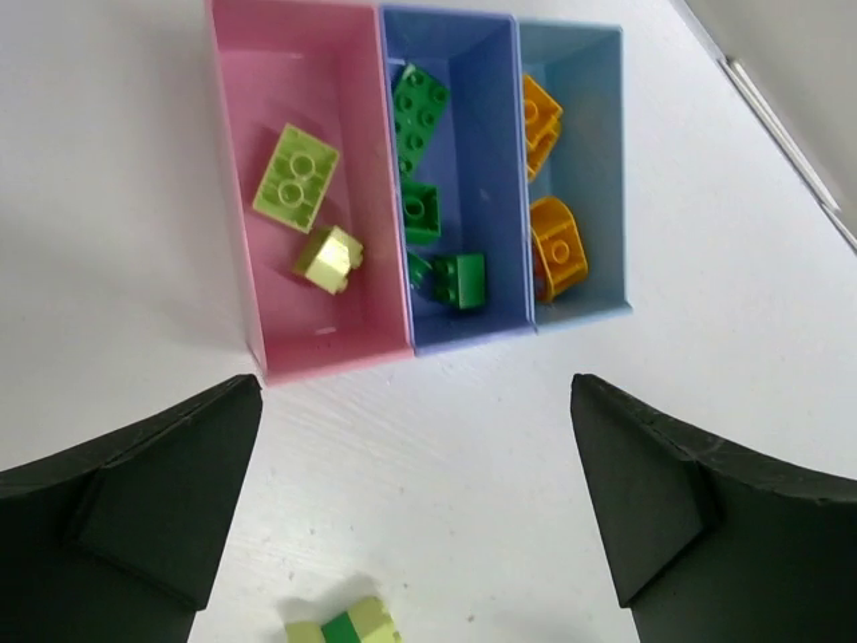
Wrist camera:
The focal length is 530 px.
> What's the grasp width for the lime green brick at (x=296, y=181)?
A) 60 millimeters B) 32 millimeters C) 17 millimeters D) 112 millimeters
B
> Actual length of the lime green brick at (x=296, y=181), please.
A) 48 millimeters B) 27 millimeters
A
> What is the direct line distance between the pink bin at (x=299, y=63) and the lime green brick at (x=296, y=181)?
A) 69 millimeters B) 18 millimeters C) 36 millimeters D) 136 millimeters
A
